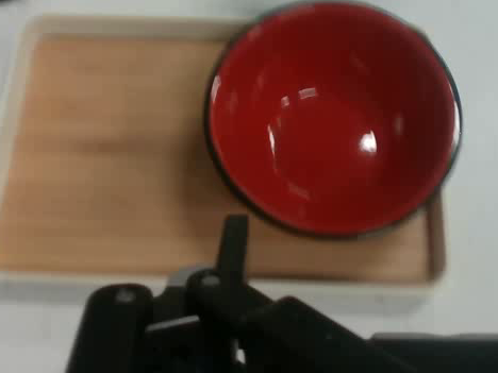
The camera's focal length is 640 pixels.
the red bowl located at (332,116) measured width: 15.4 centimeters
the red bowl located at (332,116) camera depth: 44.2 centimeters
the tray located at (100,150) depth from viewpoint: 44.1 centimeters
